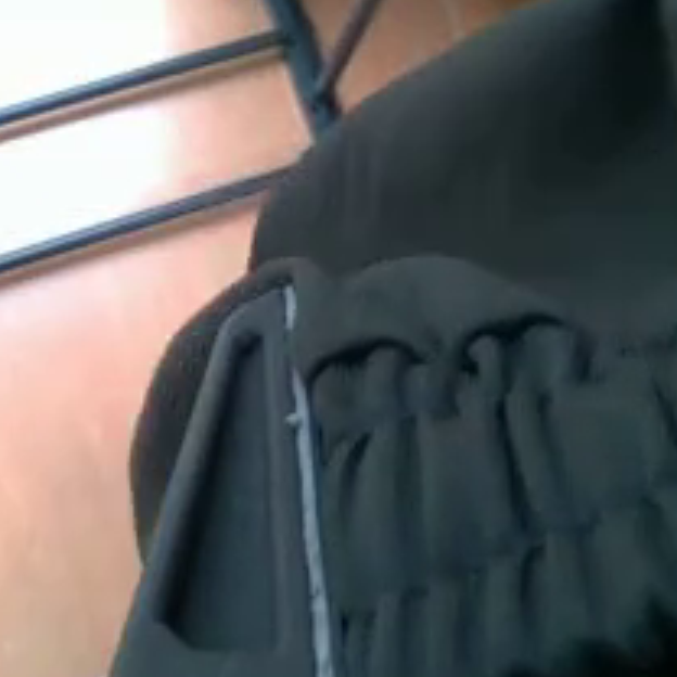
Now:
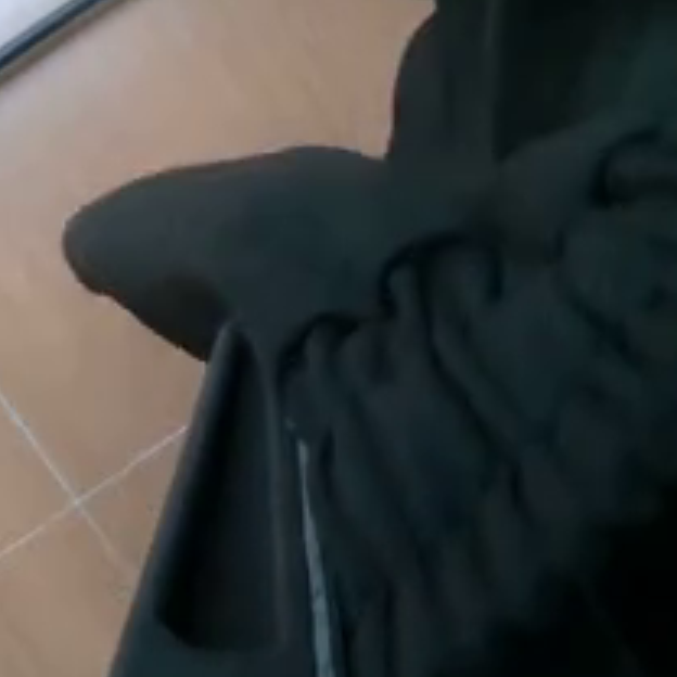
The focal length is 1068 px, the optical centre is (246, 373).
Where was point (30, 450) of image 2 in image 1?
out of view
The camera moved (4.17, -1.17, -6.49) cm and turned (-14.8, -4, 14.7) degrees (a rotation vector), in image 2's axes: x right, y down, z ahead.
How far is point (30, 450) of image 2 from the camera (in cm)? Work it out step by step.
In image 1: out of view, so can't triangulate
Depth by eye ~ 128.3 cm
